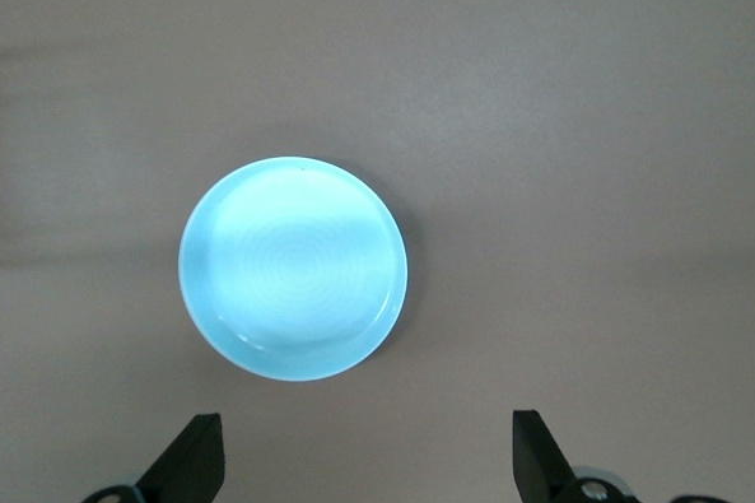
<question>What translation of the gripper, in its own frame, lands the fingertips on the plate located at [293, 270]? A rough figure will do.</question>
<answer>Left 3 inches, then up 0 inches, then forward 10 inches.</answer>
